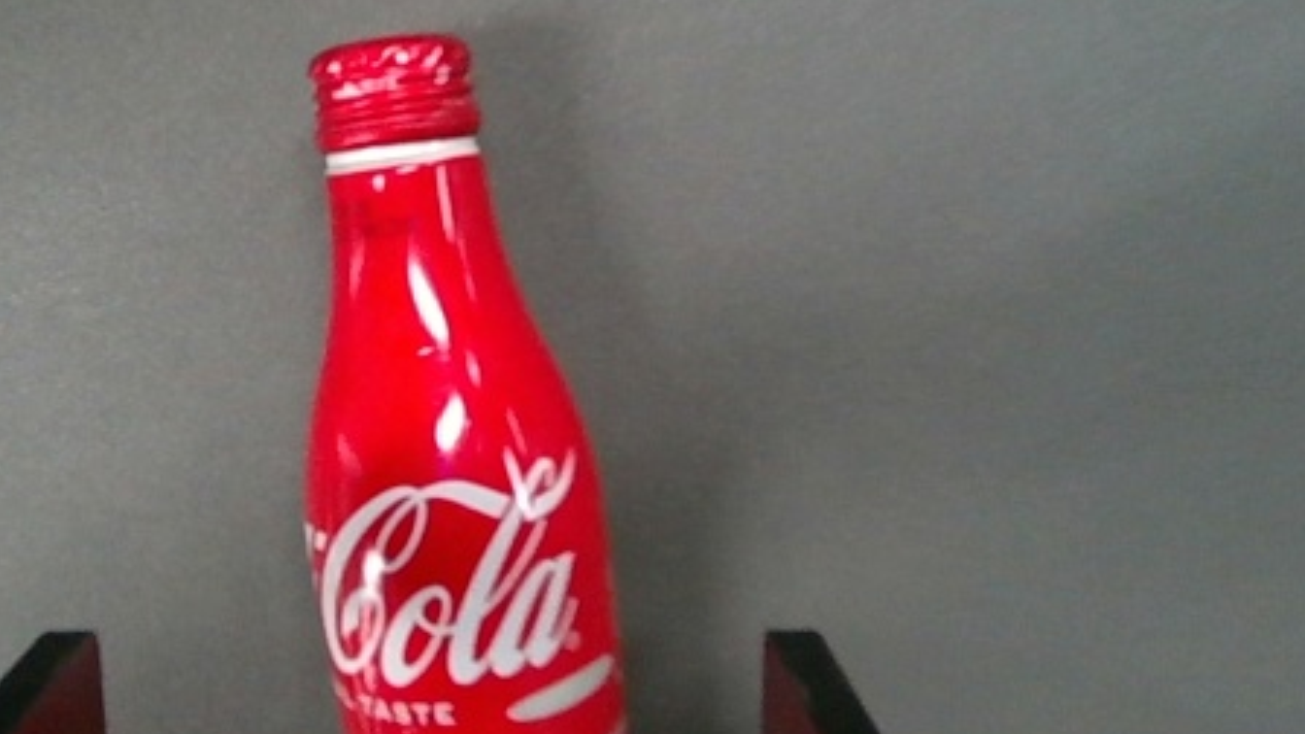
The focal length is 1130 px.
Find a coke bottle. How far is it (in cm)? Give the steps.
Location: (452, 633)
Endpoints: (309, 528), (600, 489)
Span in the image = √((600 − 309)² + (528 − 489)²) = 294 px
Actual span ≈ 4.9 cm
Distance = focal length × actual span / span in the image = 1130 × 4.9 / 294 = 18.8 cm
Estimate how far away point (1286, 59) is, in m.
0.20
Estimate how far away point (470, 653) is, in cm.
17.4
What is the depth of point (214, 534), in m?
0.23
